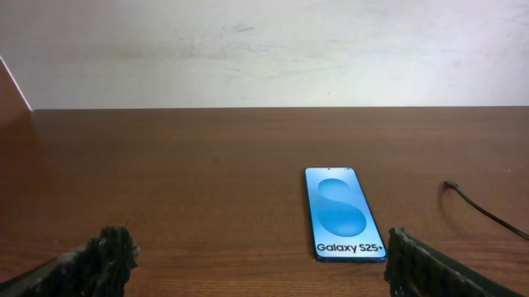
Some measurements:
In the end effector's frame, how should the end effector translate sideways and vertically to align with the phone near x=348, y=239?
0.093 m to the right and 0.147 m down

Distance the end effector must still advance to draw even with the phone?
Roughly 0.150 m

